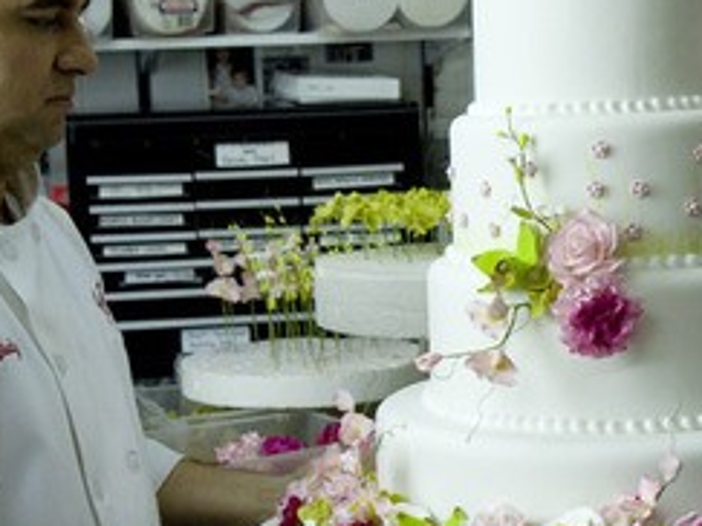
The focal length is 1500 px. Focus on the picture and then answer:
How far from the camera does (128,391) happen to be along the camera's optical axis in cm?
175

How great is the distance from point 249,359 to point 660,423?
42.8 inches

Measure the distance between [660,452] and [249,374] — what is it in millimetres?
967

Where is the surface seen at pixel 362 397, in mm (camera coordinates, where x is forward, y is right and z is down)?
(2247, 18, 199)

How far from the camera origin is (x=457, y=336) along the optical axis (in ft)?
5.15

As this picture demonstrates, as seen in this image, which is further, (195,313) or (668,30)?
(195,313)

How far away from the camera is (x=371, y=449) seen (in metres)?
1.68

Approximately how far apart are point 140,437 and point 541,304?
1.75ft

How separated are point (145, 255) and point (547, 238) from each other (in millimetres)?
2304

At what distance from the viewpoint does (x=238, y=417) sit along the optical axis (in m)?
2.28

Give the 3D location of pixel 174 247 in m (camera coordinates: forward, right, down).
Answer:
(3.68, -0.43, -0.04)

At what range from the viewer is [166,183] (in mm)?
3653

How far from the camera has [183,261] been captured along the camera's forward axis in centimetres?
369

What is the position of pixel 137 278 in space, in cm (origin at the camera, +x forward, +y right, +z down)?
(369, -52, 4)

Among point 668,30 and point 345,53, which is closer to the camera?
point 668,30

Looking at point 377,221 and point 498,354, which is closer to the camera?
point 498,354

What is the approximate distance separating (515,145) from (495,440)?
30cm

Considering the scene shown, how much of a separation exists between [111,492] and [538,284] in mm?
508

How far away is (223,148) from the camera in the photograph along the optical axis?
144 inches

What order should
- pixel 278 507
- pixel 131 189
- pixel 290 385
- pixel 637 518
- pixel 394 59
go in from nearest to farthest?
1. pixel 637 518
2. pixel 278 507
3. pixel 290 385
4. pixel 131 189
5. pixel 394 59

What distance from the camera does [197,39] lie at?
3754 mm

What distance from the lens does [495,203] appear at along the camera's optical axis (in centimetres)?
155

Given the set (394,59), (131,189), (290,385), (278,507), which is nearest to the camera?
(278,507)
